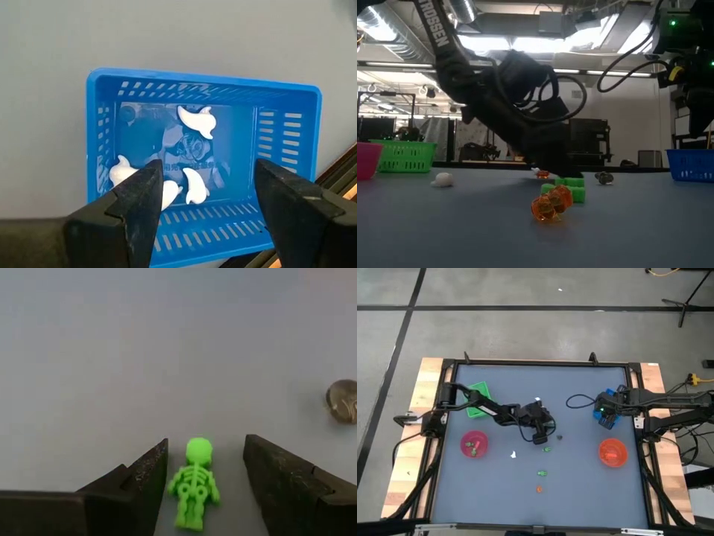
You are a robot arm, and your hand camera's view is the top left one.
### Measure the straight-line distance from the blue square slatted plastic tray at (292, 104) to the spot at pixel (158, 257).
The distance of the blue square slatted plastic tray at (292, 104) from the spot at pixel (158, 257) is about 0.143 m.

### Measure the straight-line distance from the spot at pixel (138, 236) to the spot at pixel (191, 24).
The distance of the spot at pixel (138, 236) from the spot at pixel (191, 24) is about 0.170 m.

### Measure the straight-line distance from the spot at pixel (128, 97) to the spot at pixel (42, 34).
The distance of the spot at pixel (128, 97) from the spot at pixel (42, 34) is about 0.069 m.

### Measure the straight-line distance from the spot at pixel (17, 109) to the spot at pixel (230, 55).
The distance of the spot at pixel (17, 109) from the spot at pixel (230, 55) is about 0.165 m.

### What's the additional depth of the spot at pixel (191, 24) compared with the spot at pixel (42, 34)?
In this image, the spot at pixel (191, 24) is behind the spot at pixel (42, 34) by roughly 0.030 m.

